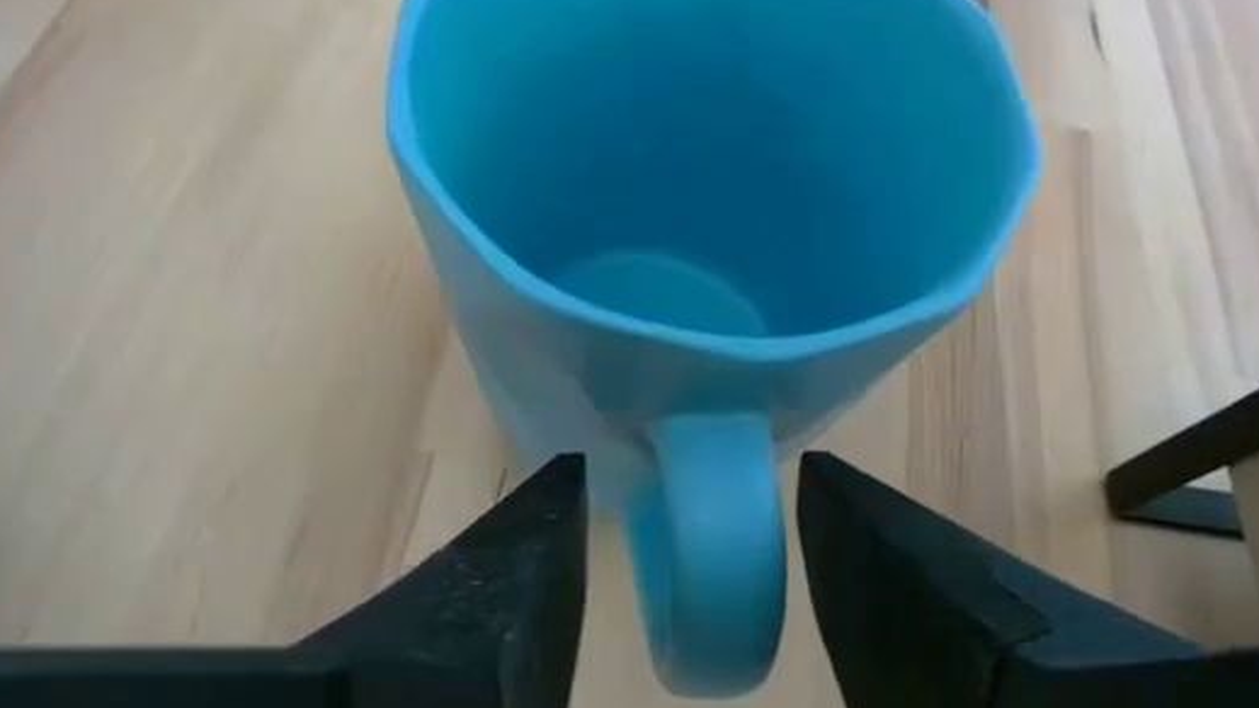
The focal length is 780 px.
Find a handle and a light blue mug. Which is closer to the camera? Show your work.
Handle: pixel (707, 515), depth ~ 8.6 cm
Light blue mug: pixel (711, 124), depth ~ 15.2 cm
Comparison: 8.6 < 15.2
Closer to the camera: handle
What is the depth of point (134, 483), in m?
0.17
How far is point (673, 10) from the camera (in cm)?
13.5
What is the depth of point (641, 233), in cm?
17.5
